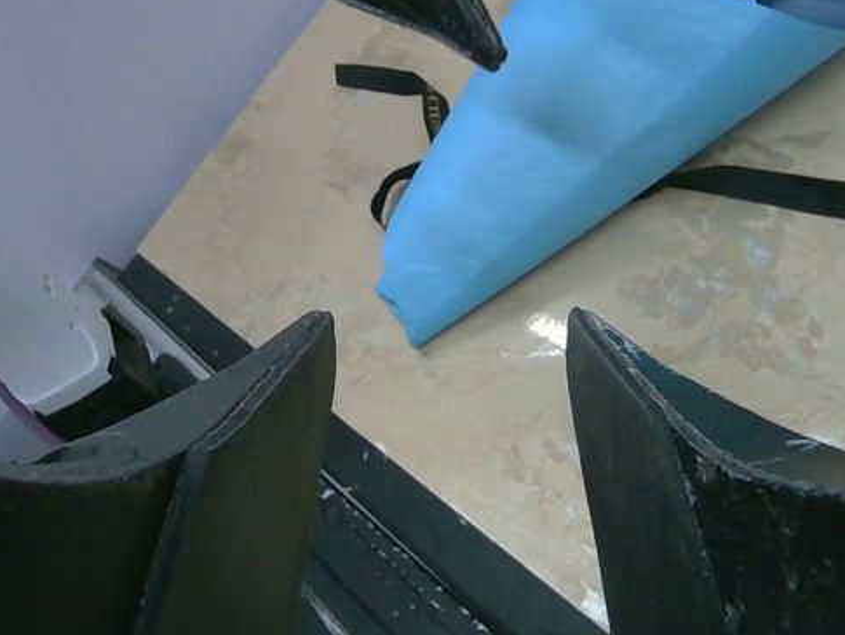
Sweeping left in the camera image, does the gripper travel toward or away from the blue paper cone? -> Away from
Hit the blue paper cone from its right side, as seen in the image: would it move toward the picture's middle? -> Yes
